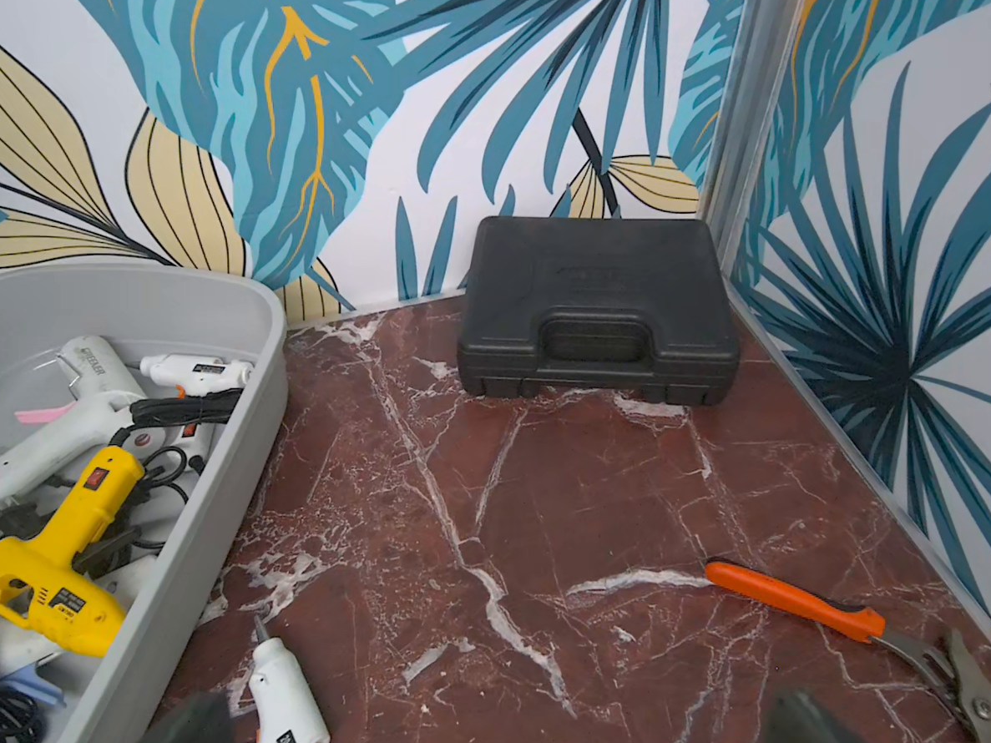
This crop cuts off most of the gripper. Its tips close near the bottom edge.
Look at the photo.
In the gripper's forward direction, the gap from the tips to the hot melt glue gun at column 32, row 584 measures 20 centimetres.
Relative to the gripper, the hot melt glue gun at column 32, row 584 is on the left.
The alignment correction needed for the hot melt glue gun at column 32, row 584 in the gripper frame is 29 centimetres to the left and 17 centimetres down.
